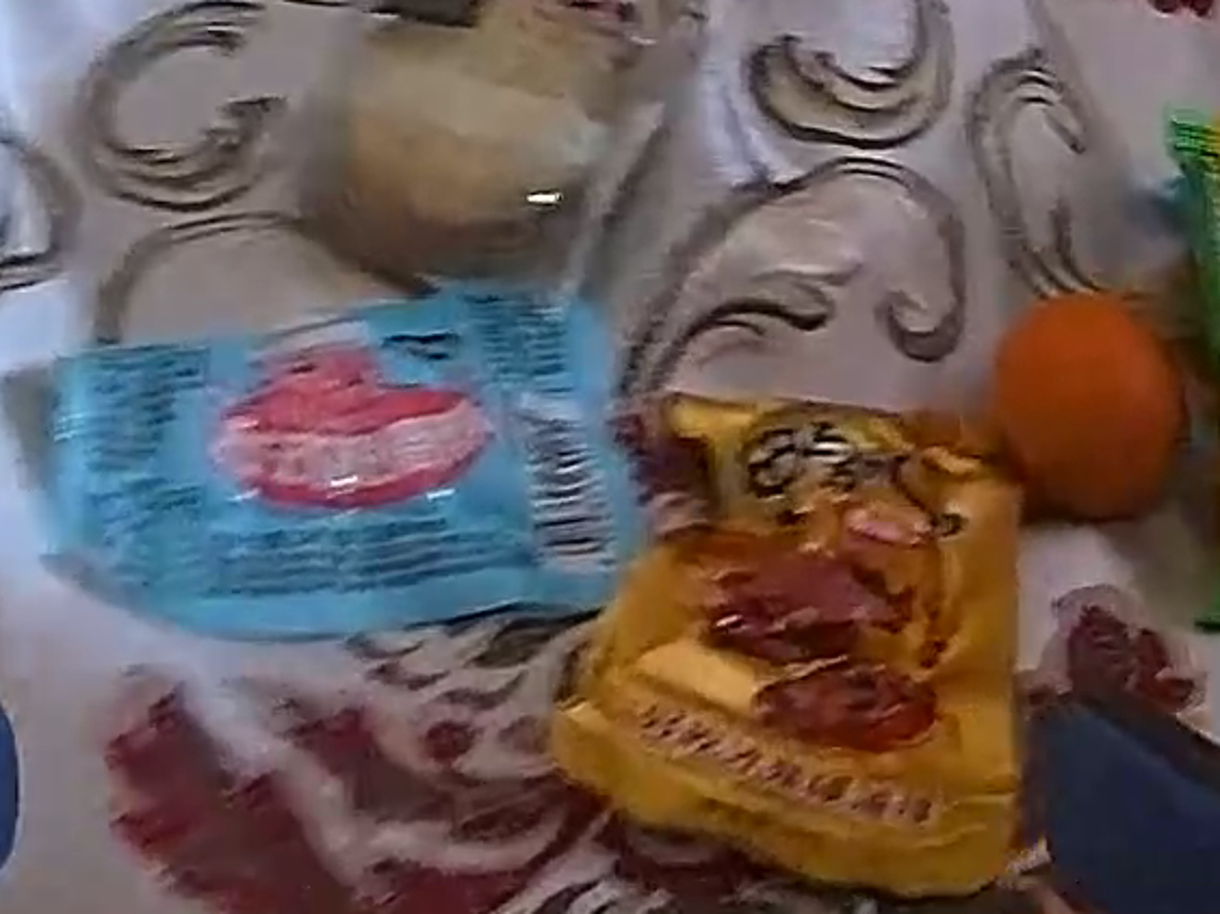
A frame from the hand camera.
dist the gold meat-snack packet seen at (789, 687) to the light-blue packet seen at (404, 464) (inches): 2.7
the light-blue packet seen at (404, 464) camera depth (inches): 9.8
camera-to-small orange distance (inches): 9.9
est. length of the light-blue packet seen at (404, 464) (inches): 3.5
